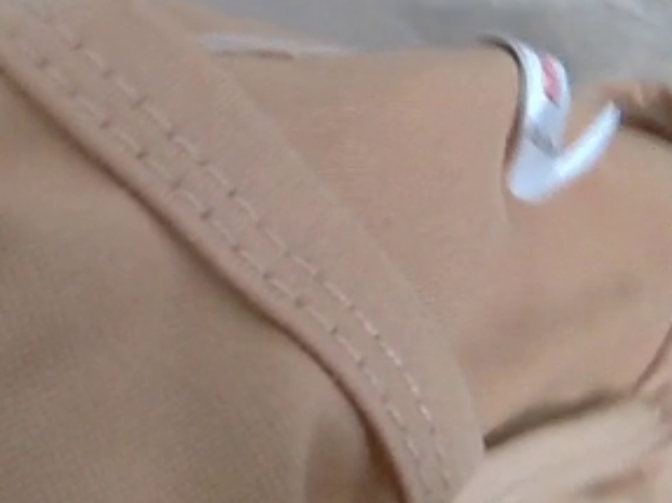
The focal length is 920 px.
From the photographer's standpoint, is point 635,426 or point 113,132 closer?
point 113,132

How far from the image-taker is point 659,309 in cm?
20.2

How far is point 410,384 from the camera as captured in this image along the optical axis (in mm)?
73

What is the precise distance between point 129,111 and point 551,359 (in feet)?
0.391

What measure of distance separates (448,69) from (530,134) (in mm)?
22

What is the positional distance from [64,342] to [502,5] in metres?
0.202

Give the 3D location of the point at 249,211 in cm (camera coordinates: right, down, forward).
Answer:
(-0.7, -0.3, 7.1)

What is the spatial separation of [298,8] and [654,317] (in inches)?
4.10

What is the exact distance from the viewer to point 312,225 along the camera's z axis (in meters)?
0.074

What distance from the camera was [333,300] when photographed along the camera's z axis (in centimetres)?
7.1

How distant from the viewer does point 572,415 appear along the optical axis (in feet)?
0.607

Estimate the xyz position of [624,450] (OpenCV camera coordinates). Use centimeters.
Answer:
(5.9, 4.1, 19.7)

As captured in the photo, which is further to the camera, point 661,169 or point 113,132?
point 661,169

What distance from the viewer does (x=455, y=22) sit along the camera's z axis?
0.234m

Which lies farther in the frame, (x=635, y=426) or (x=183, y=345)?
(x=635, y=426)

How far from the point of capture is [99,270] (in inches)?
2.55

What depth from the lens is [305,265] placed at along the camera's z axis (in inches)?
2.82

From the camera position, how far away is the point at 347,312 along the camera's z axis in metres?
0.071

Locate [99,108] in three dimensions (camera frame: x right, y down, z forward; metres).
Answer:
(-0.019, -0.011, 0.071)

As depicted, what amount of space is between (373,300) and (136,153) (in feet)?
0.072
